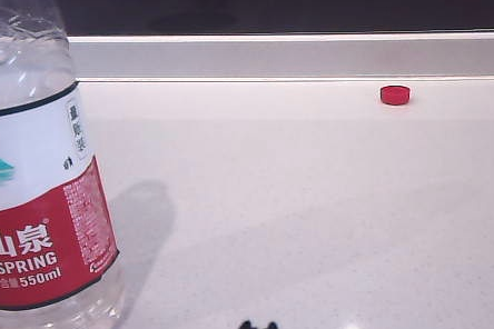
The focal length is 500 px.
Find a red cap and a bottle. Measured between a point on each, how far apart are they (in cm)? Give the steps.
Red cap: pixel (395, 96), depth ≈ 56.2 cm
Bottle: pixel (29, 218), depth ≈ 20.9 cm
Gap across the image ≈ 22.8 cm
Depth gap = 56.2 − 20.9 = 35.3 cm
Total distance = √(gap across the image² + depth gap²) = √(22.8² + 35.3²) = 42.0 cm
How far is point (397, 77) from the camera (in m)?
0.644
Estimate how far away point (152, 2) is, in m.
0.640
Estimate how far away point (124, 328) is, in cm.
26.4
